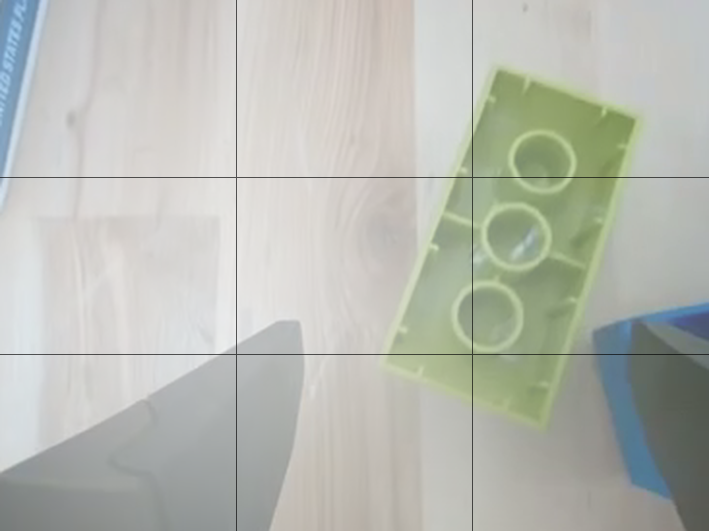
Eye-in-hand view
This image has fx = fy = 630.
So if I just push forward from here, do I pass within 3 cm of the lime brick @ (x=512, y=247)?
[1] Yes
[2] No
[1] Yes
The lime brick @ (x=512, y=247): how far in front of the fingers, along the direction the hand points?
1.7 cm.
